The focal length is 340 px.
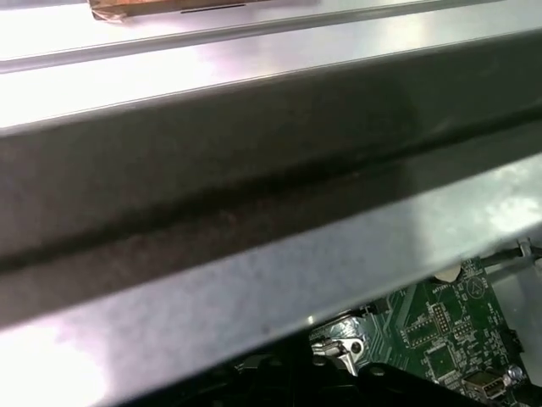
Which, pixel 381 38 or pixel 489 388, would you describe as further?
pixel 381 38

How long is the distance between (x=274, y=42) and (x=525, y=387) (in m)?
0.260

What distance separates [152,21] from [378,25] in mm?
162

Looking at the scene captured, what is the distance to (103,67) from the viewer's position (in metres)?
0.197

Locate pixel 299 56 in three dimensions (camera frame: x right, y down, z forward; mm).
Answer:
(20, -103, 227)

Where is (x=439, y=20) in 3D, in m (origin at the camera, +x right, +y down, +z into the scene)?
(0.134, -0.148, 0.262)

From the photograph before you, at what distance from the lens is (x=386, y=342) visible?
0.589 feet

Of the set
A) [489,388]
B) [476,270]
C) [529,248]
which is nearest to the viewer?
[489,388]

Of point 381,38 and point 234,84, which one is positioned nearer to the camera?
point 234,84

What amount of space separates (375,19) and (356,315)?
21.4cm

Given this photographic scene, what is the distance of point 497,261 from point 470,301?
0.048 metres

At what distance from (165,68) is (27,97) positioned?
7.7cm

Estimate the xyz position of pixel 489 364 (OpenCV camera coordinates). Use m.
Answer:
(0.126, 0.089, 0.190)

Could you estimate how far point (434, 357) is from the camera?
0.184 metres

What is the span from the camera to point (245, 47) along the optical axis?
0.220 m

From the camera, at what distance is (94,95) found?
192 millimetres

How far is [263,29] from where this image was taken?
22.6 cm

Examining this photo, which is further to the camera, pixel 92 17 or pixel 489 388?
pixel 92 17

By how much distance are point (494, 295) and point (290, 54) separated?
20.0 centimetres

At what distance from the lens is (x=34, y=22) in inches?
7.61

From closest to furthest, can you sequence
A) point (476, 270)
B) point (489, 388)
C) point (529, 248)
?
point (489, 388)
point (476, 270)
point (529, 248)

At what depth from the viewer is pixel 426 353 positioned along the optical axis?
0.183m

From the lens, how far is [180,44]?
0.210 meters
